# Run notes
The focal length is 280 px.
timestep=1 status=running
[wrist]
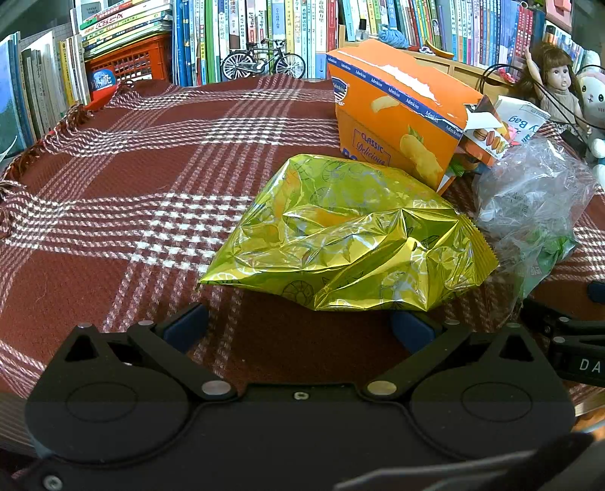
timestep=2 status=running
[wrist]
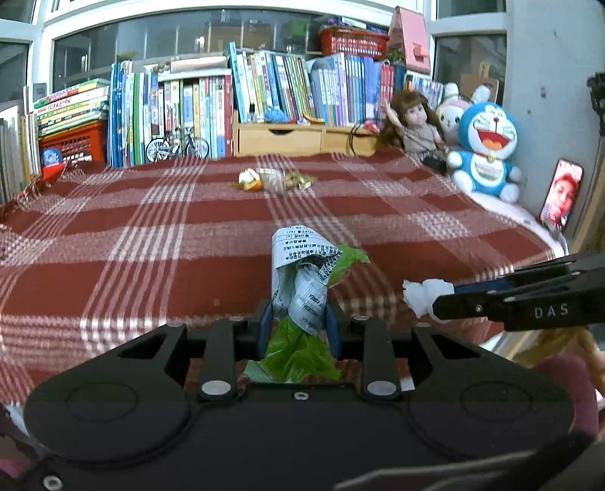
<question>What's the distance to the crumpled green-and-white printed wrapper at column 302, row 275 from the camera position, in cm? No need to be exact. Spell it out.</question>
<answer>Fourteen centimetres.</answer>
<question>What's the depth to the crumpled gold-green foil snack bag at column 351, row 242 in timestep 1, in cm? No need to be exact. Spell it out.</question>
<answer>Thirteen centimetres.</answer>
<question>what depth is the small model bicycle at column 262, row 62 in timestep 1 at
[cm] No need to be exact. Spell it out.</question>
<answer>Fifty-one centimetres.</answer>
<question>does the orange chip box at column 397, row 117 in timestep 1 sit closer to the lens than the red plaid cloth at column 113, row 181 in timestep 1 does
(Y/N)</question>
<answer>Y.</answer>
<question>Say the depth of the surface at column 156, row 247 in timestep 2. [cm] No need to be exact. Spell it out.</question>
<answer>Twenty-nine centimetres.</answer>
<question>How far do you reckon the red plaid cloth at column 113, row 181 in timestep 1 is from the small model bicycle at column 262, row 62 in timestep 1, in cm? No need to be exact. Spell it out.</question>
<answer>Forty-three centimetres.</answer>
